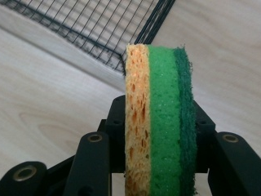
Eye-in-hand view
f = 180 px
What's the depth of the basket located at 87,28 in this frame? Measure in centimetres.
Around 23.1 cm.
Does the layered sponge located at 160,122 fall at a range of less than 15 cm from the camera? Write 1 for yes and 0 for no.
1
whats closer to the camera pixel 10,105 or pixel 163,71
Pixel 163,71.
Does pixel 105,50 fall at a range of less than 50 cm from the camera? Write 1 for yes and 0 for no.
1
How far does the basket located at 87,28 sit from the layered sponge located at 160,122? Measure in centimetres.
Around 20.4 cm.
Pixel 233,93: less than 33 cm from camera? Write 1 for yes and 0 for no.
1
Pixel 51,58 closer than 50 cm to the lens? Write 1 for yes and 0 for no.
1
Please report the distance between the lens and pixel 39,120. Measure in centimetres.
Around 21.7 cm.
